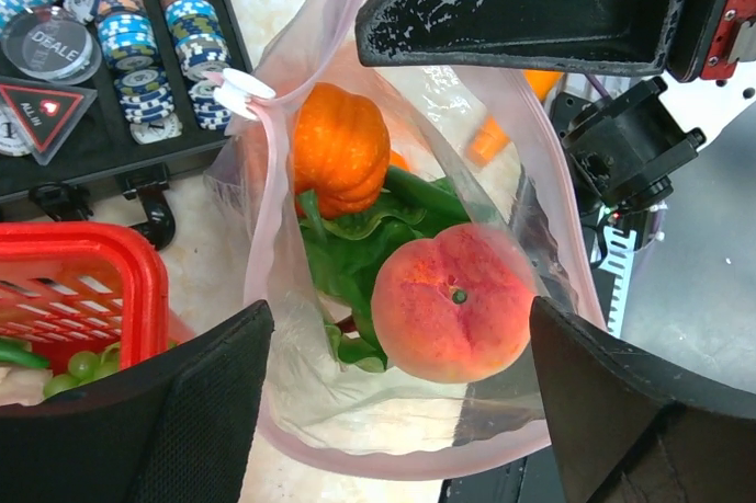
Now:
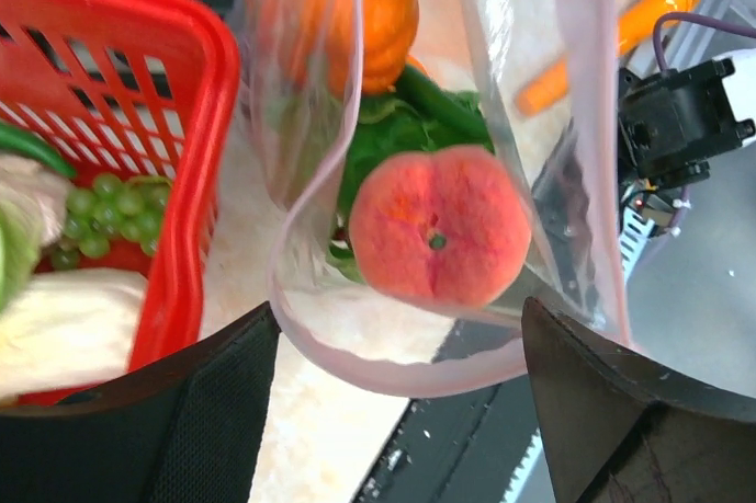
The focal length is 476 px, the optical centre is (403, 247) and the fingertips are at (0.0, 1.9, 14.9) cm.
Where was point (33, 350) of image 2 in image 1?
out of view
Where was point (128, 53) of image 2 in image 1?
[51, 276]
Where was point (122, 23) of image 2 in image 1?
[32, 262]
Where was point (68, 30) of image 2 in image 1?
out of view
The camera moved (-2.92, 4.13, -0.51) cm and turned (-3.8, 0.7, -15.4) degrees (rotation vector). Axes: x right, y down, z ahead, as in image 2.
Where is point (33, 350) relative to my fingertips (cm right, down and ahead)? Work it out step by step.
Match in image 1: out of view, so can't triangulate
Estimated depth ≈ 28.7 cm
Right of the camera ≈ -22.7 cm
Down from the camera ≈ 6.3 cm
From the fingertips = (right, down, depth) − fingertips = (-22.7, 6.3, 28.7) − (0.0, 1.9, 14.9) = (-22.7, 4.4, 13.8) cm
Between the fingers? no
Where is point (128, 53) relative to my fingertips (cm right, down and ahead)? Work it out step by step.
Match in image 1: (51, 276)
Lens distortion: small
Corrected for the turn = (51, 276) rotated by (3.8, -0.7, 15.4) degrees = (50, 148)
Disparity in y = 148 − 53 = 95 px
Pixels from centre = 148 − 247 = -99 px
Depth = (focal length × move down − pixels from centre × move ahead) / disparity = (476 × 4.13 − (-99) × (-0.51)) / 95 = (1965.88 − 50.49) / 95 = 1915.39 / 95 = 20.2 cm
Right of the camera ≈ -11.8 cm
Down from the camera ≈ -8.4 cm
From the fingertips = (right, down, depth) − fingertips = (-11.8, -8.4, 20.2) − (0.0, 1.9, 14.9) = (-11.8, -10.3, 5.3) cm
Between the fingers? no
